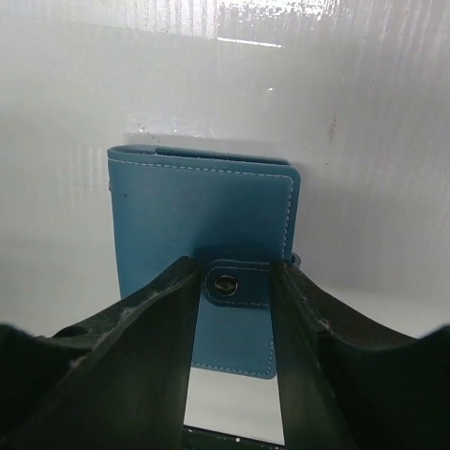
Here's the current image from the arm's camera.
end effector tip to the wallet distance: 2.8 cm.
